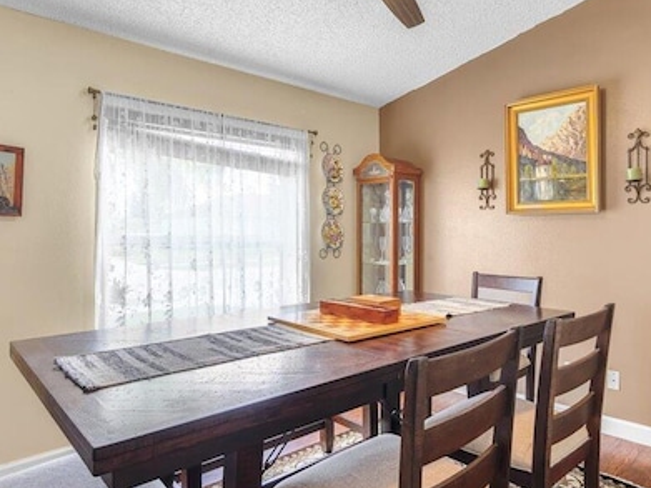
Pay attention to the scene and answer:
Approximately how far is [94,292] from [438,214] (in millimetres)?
2424

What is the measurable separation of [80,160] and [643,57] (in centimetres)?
325

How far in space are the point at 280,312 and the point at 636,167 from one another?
2215 millimetres

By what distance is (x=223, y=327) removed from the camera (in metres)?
1.85

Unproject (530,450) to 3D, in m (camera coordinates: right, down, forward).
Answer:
(0.66, 0.66, 1.49)

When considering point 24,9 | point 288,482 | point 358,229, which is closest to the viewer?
point 288,482

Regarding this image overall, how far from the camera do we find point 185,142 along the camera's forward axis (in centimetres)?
313

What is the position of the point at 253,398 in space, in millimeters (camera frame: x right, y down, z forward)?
(-146, 331, 1074)

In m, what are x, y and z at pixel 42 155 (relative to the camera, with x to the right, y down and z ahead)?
(-1.43, -0.46, 2.70)

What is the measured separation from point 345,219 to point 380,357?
8.92ft

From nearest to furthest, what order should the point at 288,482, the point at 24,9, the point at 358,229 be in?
1. the point at 288,482
2. the point at 24,9
3. the point at 358,229

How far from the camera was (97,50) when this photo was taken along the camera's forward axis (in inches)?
112

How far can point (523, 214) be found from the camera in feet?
10.5

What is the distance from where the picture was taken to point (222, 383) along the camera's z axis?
1.19 metres

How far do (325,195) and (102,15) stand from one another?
74.0 inches

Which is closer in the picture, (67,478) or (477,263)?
(67,478)

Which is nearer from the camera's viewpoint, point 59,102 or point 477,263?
point 59,102

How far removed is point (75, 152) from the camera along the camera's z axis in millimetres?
2796

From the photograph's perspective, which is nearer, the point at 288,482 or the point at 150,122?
the point at 288,482

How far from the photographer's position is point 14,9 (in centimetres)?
259

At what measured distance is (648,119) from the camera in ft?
8.49

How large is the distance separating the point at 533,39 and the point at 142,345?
3.05m

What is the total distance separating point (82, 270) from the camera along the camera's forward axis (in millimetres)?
2835
